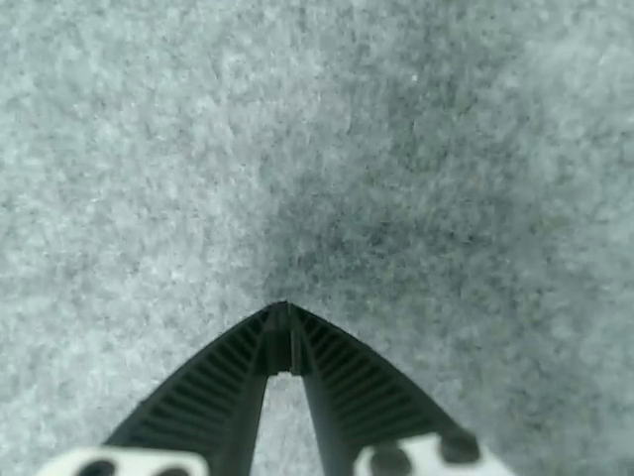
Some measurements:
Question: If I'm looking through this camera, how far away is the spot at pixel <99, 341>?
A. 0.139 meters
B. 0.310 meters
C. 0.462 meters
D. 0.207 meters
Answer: A

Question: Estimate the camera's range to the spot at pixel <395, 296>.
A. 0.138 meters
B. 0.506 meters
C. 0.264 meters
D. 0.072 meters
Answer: A

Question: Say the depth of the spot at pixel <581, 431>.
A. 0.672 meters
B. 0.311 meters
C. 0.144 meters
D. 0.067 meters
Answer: C

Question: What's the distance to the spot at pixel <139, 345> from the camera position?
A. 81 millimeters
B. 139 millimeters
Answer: B

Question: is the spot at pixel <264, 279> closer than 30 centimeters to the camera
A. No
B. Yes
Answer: B

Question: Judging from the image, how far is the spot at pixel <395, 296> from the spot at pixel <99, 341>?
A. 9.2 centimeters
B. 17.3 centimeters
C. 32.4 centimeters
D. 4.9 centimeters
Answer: A

